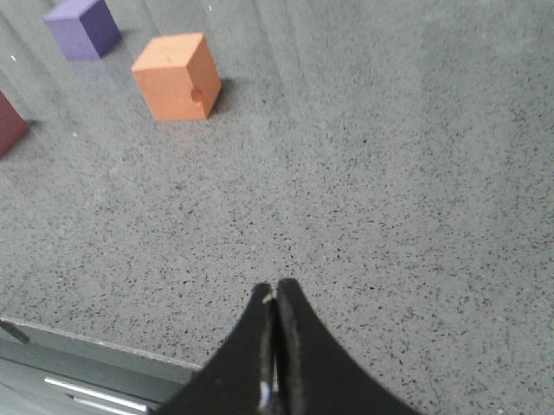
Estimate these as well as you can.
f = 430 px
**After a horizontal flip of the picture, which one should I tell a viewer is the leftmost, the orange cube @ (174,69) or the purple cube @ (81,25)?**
the orange cube

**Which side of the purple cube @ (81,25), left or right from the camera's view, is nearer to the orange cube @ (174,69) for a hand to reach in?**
right

